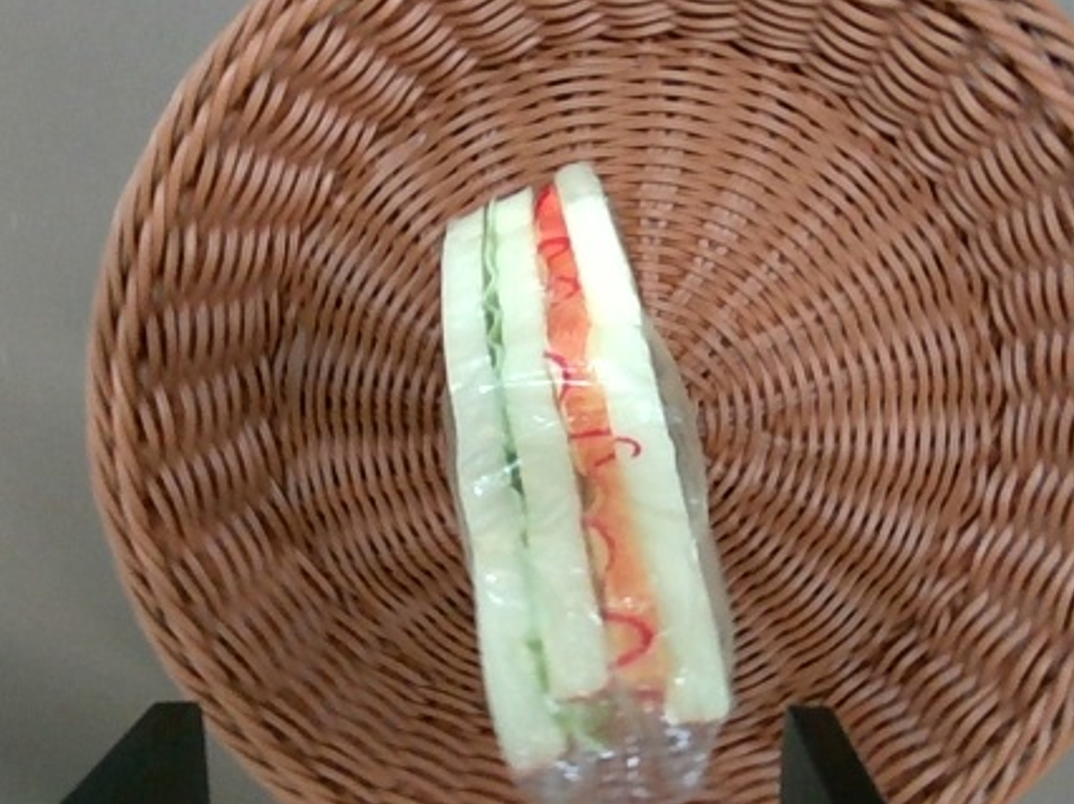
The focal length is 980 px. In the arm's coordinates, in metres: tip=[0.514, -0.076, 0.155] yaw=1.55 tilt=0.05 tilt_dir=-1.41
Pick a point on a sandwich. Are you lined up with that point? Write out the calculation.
Sandwich: at (583, 487)
Going straight down, the gripper lands at: (524, 629)
Error right in the image ≈ 0.012 m
Error up in the image ≈ 0.025 m
Image right, in the arm's axes = (cos(yaw), sin(yaw)) = (cos(1.55), sin(1.55)) = (0.021, 1.000)
Image up, in the arm's axes = (-sin(yaw), cos(yaw)) = (-1.000, 0.021)
Move = error right * image right + error up * image up = 0.012 * (0.021, 1.000) + 0.025 * (-1.000, 0.021) = (-0.025, 0.013) m
Goal = tip + move = (0.514, -0.076) + (-0.025, 0.013) = (0.489, -0.063) m
Distance to move = sqrt((-0.025)^2 + 0.013^2) = 0.028 m
Lined up (within 0.02 m)? 0.028 >= 0.02, so no
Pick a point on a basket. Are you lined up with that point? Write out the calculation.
Basket: at (949, 142)
Going straight down, the gripper lands at: (524, 629)
Error right in the image ≈ 0.109 m
Error up in the image ≈ 0.103 m
Image right, in the arm's axes = (cos(yaw), sin(yaw)) = (cos(1.55), sin(1.55)) = (0.021, 1.000)
Image up, in the arm's axes = (-sin(yaw), cos(yaw)) = (-1.000, 0.021)
Move = error right * image right + error up * image up = 0.109 * (0.021, 1.000) + 0.103 * (-1.000, 0.021) = (-0.101, 0.111) m
Goal = tip + move = (0.514, -0.076) + (-0.101, 0.111) = (0.413, 0.035) m
Distance to move = sqrt((-0.101)^2 + 0.111^2) = 0.150 m
Lined up (within 0.02 m)? 0.150 >= 0.02, so no
